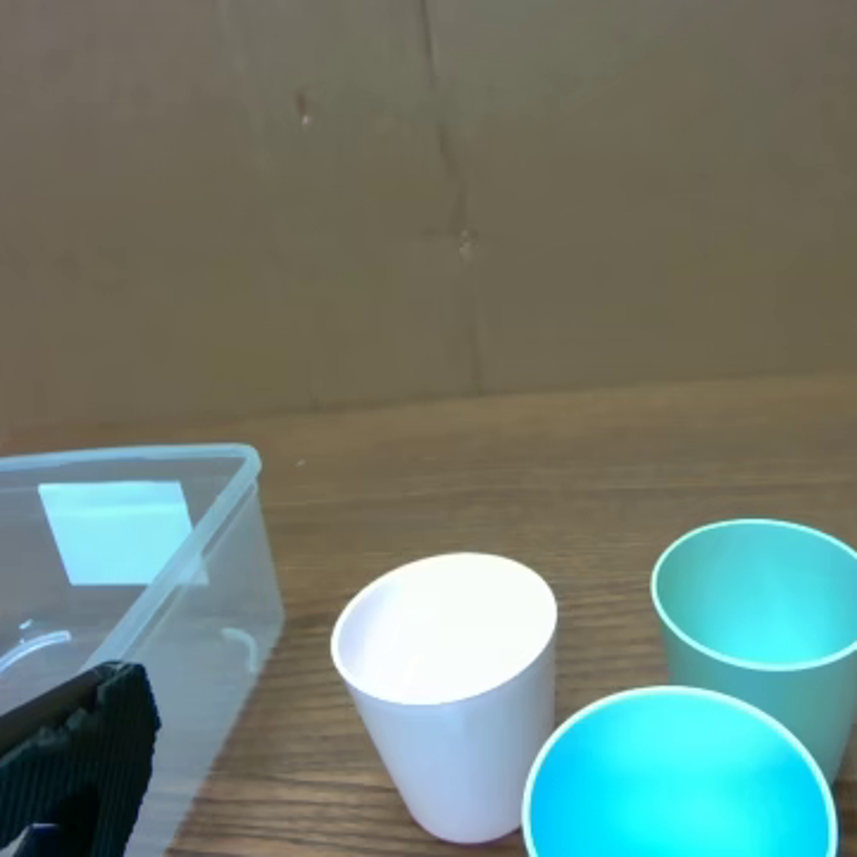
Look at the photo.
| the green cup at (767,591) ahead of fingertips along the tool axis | 174 mm |
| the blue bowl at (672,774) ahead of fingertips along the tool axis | 94 mm |
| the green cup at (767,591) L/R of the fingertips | right |
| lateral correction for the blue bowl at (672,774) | right |
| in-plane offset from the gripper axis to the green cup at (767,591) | right: 99 mm, down: 111 mm |
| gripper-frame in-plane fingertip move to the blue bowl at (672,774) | right: 48 mm, down: 118 mm |
